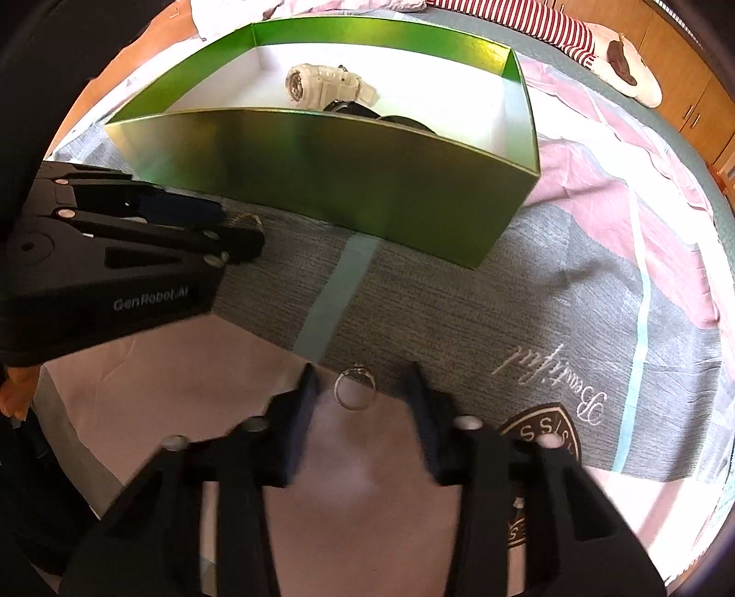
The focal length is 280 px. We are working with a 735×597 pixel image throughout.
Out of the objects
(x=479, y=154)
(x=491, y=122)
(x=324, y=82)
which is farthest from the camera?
(x=491, y=122)

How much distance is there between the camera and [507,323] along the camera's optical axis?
127 millimetres

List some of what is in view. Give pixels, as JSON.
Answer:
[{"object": "silver ring", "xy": [355, 387]}]

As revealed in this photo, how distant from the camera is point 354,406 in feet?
0.39

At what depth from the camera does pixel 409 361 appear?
0.12 m

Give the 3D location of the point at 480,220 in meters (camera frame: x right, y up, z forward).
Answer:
(0.049, 0.033, 0.107)

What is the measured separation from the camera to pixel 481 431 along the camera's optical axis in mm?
72

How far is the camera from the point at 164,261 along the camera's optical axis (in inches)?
2.59

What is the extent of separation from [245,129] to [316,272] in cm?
7.9

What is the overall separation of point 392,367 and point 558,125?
30.4 cm

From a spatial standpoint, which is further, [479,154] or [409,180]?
[409,180]

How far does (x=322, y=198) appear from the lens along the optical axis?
133mm

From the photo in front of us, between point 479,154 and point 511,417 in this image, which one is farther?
point 511,417

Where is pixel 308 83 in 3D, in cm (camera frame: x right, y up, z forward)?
(-4.1, 16.4, 16.6)

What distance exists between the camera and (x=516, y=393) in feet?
0.38

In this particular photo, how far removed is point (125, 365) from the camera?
120 millimetres

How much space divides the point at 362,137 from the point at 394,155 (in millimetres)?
14

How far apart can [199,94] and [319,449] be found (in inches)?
12.01
